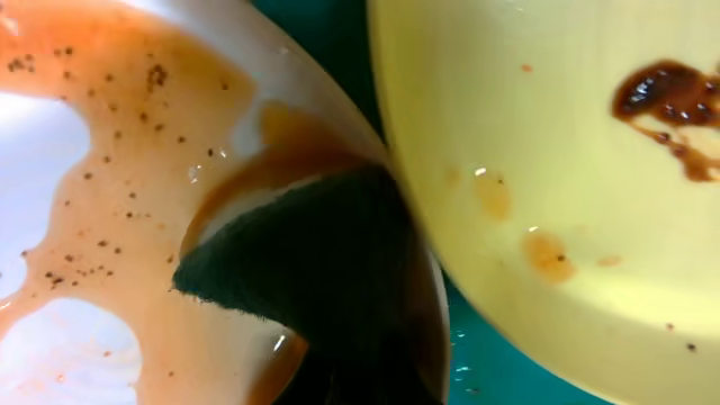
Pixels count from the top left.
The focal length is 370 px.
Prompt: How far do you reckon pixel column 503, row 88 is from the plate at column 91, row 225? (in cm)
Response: Measured in 3D, the distance from pixel column 503, row 88 to the plate at column 91, row 225 is 10.7 centimeters.

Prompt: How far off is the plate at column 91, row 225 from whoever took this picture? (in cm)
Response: The estimated depth of the plate at column 91, row 225 from the camera is 9.3 centimeters.

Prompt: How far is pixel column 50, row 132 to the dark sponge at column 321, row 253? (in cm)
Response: The straight-line distance between pixel column 50, row 132 and the dark sponge at column 321, row 253 is 7.2 centimeters.

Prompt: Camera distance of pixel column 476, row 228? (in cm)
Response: Pixel column 476, row 228 lies at roughly 9.0 centimeters from the camera.

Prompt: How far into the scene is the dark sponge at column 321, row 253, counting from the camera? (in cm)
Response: The dark sponge at column 321, row 253 lies at roughly 7.7 centimeters from the camera.

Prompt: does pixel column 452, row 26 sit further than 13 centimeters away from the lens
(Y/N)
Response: N

